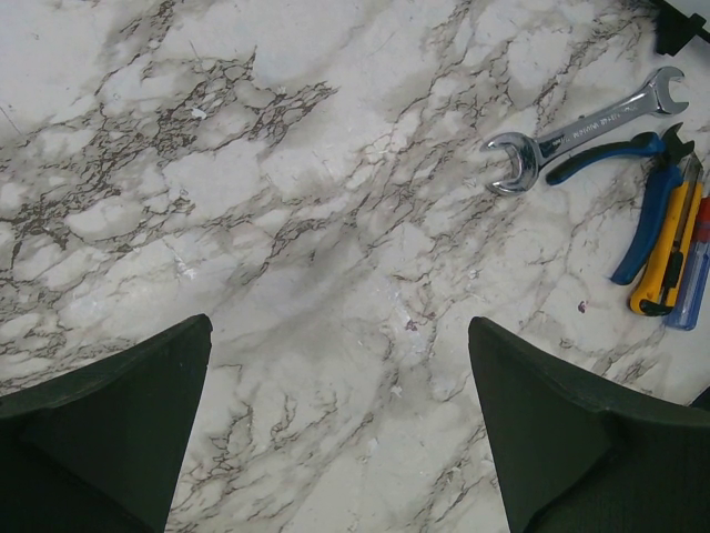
**After exchanging the two side halves of this picture, would the left half contain the wrench at (578, 132)?
Options: no | yes**
yes

**If pixel rows were numbered from the bottom of the photo upward, which of the wrench at (578, 132) or the yellow cutter at (670, 251) would sit on a higher-numbered row?
Options: the yellow cutter | the wrench**
the wrench

**Turned upside down, would this picture show the wrench at (578, 132) on the gripper's right?
Options: no | yes**
no

